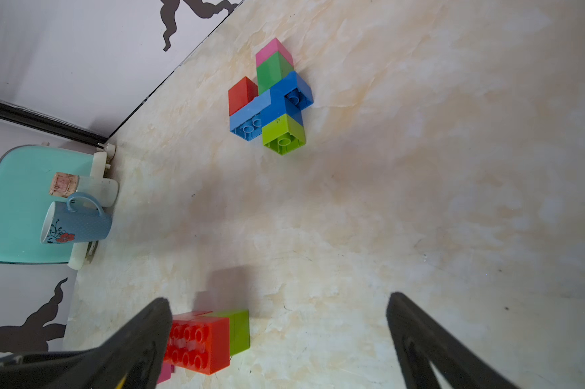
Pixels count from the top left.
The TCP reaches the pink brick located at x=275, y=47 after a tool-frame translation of 0.007 m to the left, 0.100 m up and 0.219 m forward.
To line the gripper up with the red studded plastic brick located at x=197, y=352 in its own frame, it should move 0.066 m to the left and 0.105 m down.
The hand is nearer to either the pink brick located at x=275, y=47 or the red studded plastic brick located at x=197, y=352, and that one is the red studded plastic brick.
